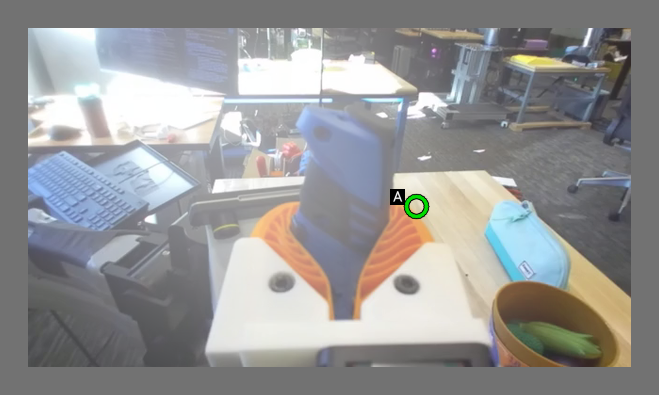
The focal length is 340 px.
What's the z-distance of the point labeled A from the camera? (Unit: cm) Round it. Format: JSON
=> {"value_cm": 92}
